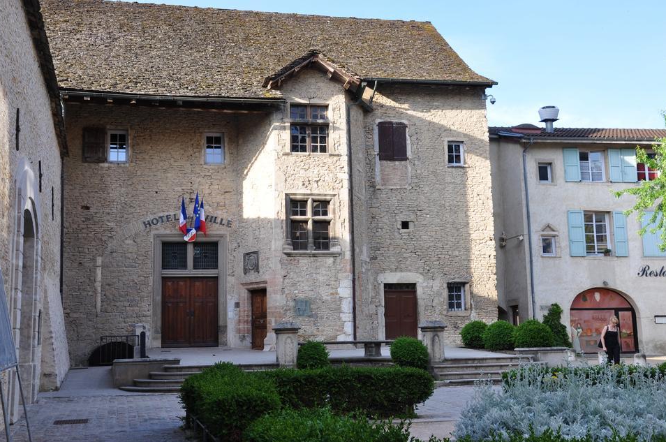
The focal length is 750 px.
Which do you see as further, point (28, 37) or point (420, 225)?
point (420, 225)

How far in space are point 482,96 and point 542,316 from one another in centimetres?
744

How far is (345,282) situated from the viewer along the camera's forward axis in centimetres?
2027

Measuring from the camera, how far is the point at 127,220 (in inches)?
837

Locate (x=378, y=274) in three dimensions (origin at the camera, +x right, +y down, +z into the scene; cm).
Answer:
(137, 159, 2233)

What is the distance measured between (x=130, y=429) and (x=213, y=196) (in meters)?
12.7

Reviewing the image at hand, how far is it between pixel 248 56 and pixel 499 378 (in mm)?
12463

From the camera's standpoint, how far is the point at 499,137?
25.9m

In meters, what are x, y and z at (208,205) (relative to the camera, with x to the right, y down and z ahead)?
(-3.65, -0.45, 21.85)

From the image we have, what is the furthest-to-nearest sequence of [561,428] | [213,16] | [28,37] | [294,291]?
[213,16], [294,291], [28,37], [561,428]

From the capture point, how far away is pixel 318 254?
66.6 ft

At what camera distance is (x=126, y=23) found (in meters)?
23.2

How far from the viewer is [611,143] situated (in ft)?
84.3

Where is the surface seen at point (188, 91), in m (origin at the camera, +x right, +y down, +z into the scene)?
(-3.90, -3.50, 20.22)

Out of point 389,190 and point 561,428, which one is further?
point 389,190

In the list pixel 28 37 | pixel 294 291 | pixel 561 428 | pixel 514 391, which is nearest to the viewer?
pixel 561 428

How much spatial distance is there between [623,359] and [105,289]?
14.7 m

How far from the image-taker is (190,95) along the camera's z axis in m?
20.0

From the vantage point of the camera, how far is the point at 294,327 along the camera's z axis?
1512 centimetres

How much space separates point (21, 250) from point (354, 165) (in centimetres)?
1258

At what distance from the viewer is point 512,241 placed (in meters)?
25.7

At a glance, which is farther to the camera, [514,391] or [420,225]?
[420,225]

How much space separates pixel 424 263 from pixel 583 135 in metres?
7.87
